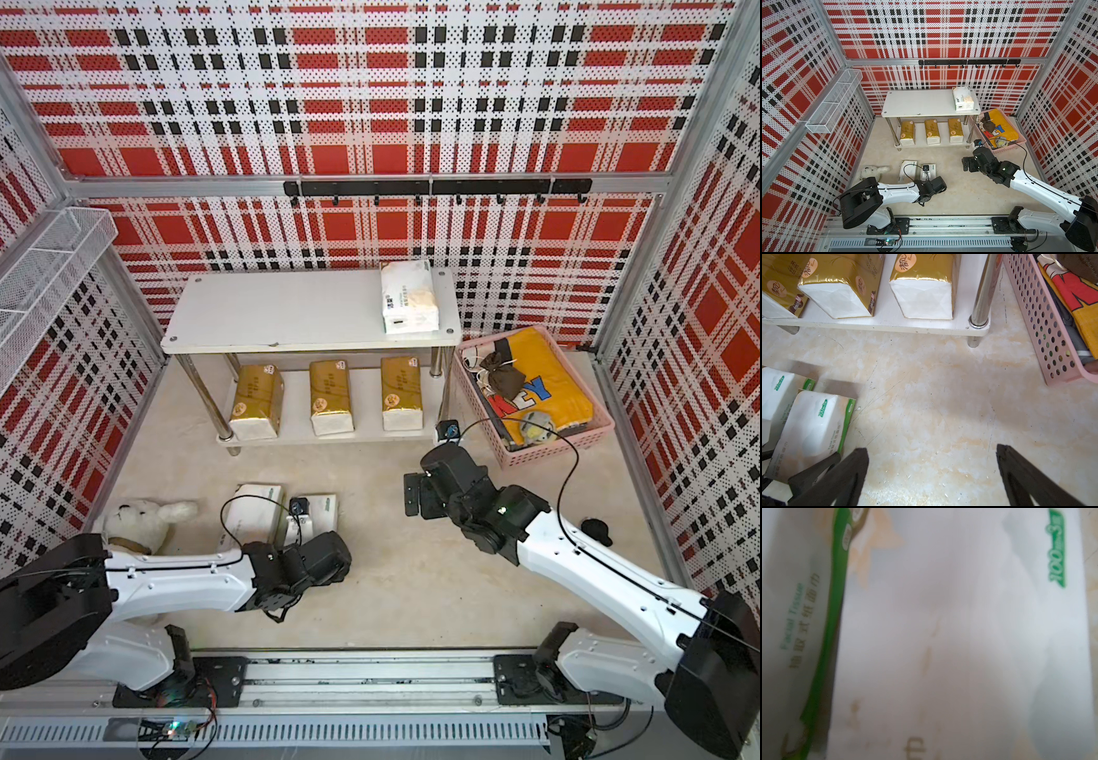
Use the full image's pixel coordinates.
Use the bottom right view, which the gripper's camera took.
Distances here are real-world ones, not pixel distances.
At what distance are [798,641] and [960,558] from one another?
8.0cm

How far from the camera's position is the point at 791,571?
0.083 m

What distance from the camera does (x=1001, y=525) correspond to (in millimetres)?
61

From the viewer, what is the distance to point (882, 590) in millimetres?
65

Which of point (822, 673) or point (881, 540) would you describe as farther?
point (822, 673)

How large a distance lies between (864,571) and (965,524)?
39mm

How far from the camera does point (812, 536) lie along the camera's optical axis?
0.298 ft

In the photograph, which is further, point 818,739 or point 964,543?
point 818,739

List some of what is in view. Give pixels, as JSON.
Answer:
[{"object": "soft white green-labelled tissue pack", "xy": [959, 650]}]

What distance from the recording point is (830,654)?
4.40 inches

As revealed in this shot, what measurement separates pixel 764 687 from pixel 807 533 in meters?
0.063

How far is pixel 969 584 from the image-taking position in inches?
2.32

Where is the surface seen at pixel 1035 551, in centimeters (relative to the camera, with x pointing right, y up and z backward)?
(3.7, 2.7, -5.7)

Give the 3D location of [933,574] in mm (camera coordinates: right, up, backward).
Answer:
(2, 19, -62)

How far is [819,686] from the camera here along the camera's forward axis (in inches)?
4.20

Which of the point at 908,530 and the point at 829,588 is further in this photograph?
the point at 829,588

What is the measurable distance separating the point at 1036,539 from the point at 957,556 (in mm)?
28

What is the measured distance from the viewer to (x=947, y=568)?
0.062 meters
